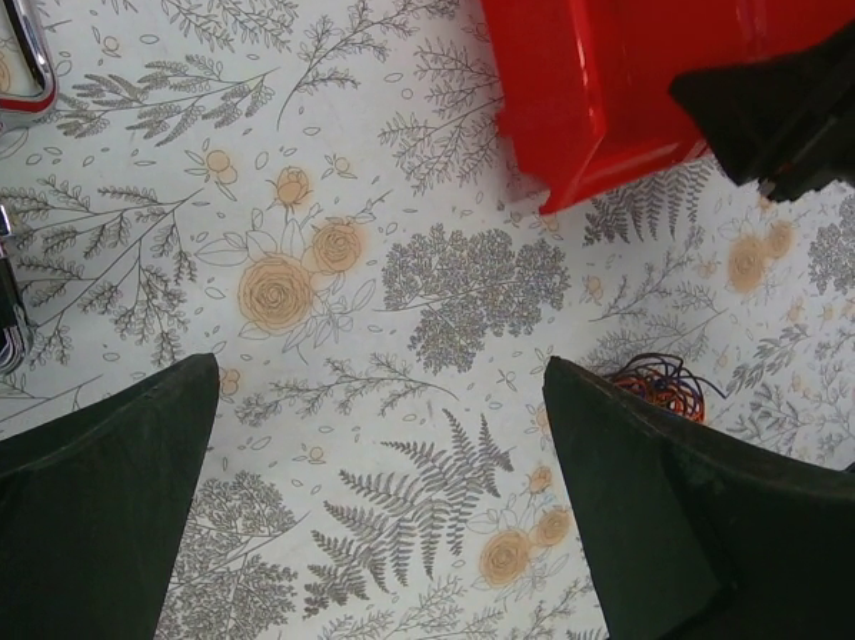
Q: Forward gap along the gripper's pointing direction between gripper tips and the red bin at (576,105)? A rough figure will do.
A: ~16 centimetres
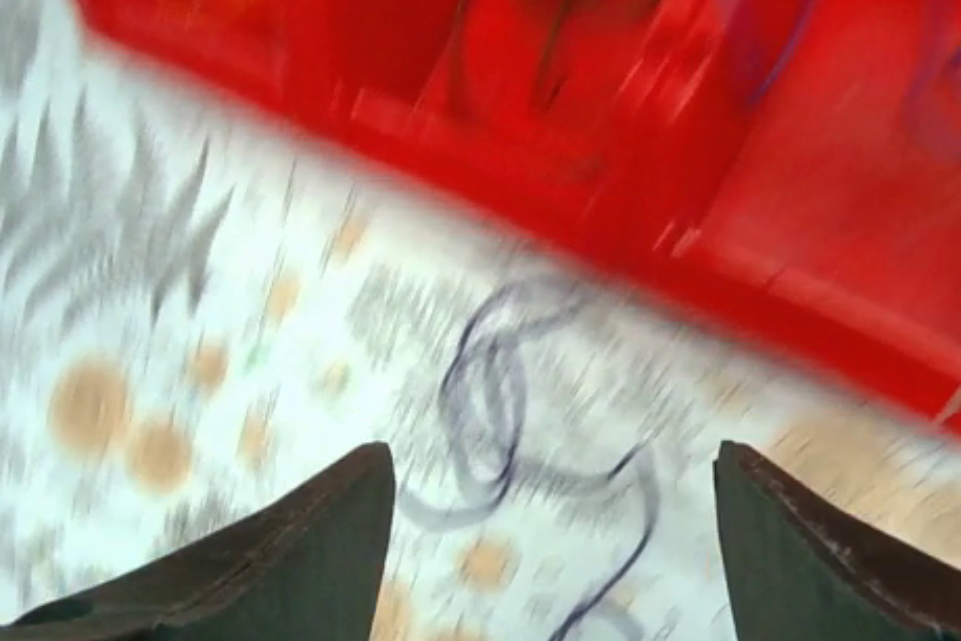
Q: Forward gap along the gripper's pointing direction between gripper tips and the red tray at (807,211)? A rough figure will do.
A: ~13 centimetres
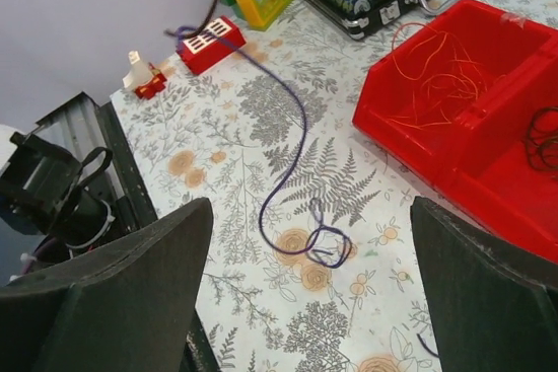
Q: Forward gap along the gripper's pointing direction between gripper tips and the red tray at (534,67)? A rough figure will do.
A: ~20 centimetres
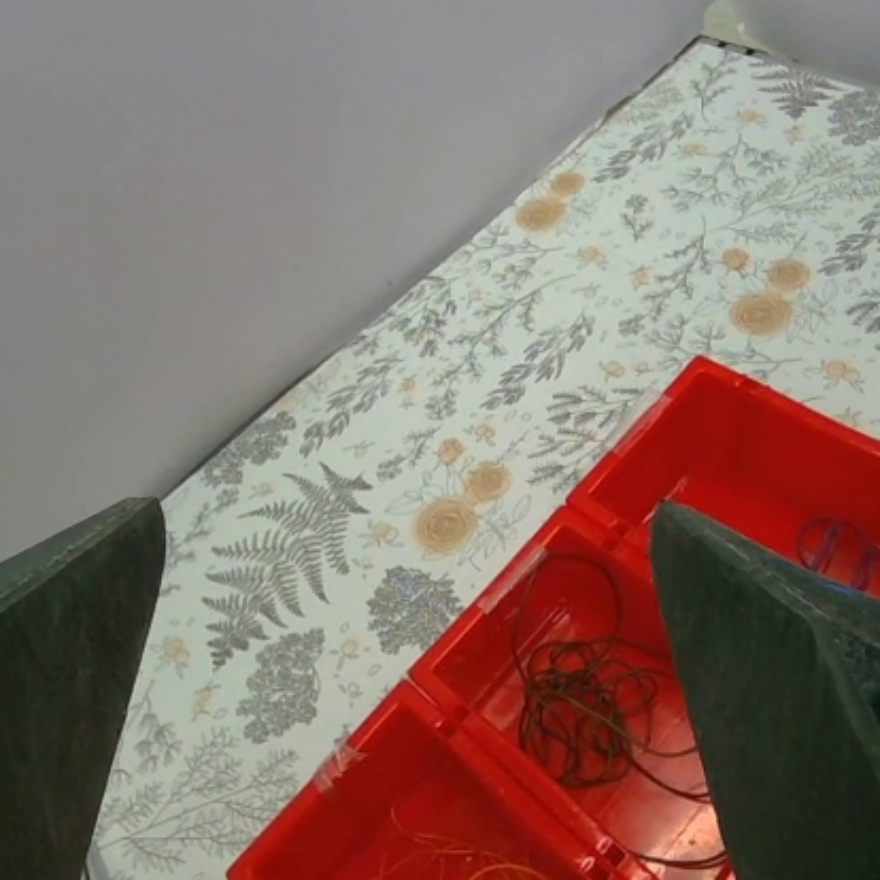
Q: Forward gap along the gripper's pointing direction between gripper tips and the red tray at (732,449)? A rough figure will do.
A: ~22 centimetres
